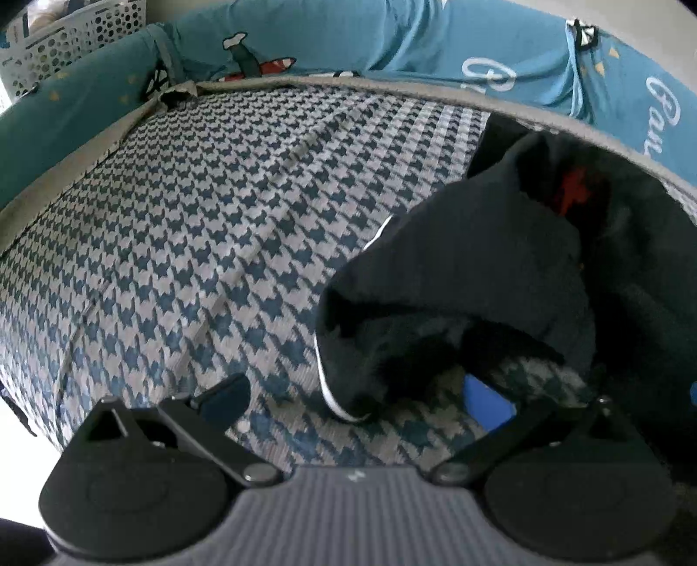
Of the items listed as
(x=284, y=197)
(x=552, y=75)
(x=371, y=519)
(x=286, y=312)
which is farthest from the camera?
(x=552, y=75)

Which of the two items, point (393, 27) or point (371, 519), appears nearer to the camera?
point (371, 519)

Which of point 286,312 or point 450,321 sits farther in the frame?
point 286,312

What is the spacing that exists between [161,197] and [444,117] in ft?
1.053

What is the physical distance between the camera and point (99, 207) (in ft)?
0.822

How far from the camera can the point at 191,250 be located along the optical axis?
0.710ft

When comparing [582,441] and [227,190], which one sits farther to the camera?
[227,190]

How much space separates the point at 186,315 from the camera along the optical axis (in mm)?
183

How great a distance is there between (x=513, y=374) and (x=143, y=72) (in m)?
0.679

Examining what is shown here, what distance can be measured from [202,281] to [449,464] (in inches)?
7.50

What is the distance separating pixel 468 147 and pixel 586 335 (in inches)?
9.48

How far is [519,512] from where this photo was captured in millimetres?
44

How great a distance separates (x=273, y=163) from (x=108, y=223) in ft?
0.566

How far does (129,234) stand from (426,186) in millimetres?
260

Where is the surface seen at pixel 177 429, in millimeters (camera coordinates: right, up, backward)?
(-48, -35, -73)

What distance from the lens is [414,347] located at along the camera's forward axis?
142 millimetres

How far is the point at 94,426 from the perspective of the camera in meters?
0.064

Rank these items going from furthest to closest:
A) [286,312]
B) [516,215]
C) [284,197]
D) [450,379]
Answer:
[284,197] → [286,312] → [450,379] → [516,215]

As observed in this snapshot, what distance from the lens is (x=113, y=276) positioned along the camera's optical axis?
20.0 centimetres

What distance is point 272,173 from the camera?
0.269 metres

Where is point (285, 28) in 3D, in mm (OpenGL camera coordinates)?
(-111, 426, -365)

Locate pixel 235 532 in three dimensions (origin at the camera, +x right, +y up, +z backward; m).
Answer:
(-0.020, -0.039, -0.042)

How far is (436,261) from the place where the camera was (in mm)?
146
